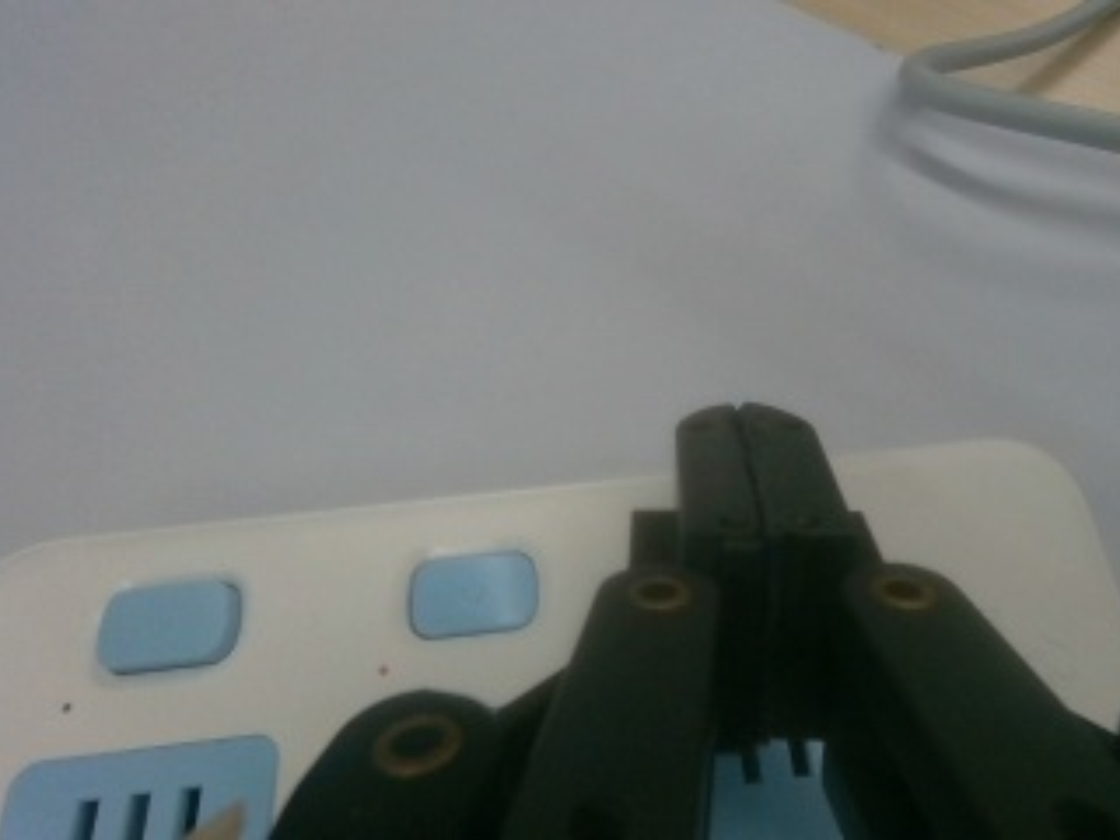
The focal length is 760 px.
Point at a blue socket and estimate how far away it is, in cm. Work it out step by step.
Position in the image: (141, 789)
Edges: (12, 787), (274, 787)
Apparent size = 274 − 12 = 262 px
Actual size ≈ 3.4 cm
Distance = focal length × actual size / apparent size = 760 × 3.4 / 262 = 9.9 cm
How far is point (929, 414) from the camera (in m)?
0.16
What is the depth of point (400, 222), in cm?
17.7
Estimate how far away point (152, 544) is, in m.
0.11
